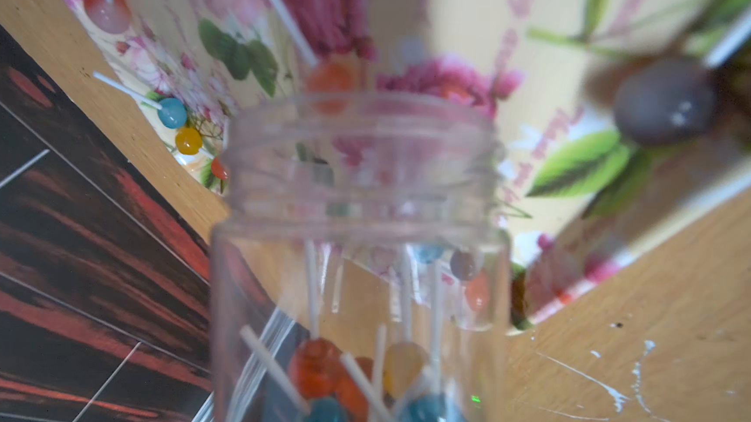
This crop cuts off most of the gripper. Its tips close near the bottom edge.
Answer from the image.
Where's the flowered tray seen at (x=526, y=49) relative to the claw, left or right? I'm going with right.
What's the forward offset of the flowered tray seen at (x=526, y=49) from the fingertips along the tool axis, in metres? About 0.008 m.
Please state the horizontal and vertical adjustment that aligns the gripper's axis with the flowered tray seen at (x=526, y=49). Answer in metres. Shift 0.036 m right and 0.094 m up.
